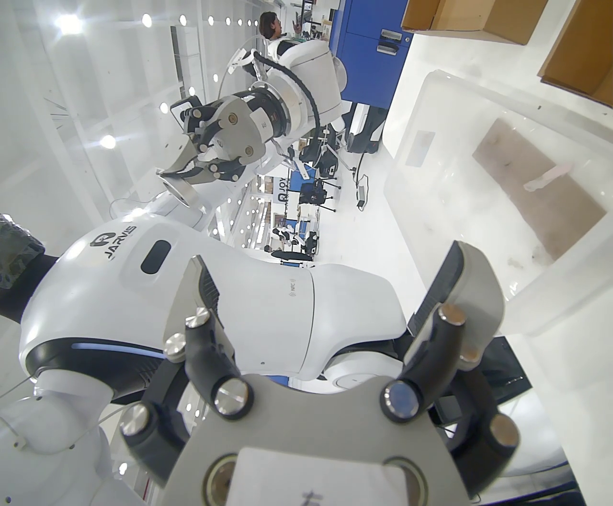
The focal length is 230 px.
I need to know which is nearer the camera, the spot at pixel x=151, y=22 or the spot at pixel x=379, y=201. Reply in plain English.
The spot at pixel x=379, y=201.
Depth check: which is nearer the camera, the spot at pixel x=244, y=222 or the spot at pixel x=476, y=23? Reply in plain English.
The spot at pixel x=476, y=23, I think.
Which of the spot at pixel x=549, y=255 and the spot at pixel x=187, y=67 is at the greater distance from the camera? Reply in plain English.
The spot at pixel x=187, y=67 is the more distant one.
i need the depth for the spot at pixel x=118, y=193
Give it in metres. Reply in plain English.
It's 3.4 metres away.
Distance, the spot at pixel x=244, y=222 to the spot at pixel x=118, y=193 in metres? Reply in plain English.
Best guess: 2.2 metres.
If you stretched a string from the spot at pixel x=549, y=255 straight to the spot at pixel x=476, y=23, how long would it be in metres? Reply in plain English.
Roughly 0.4 metres.
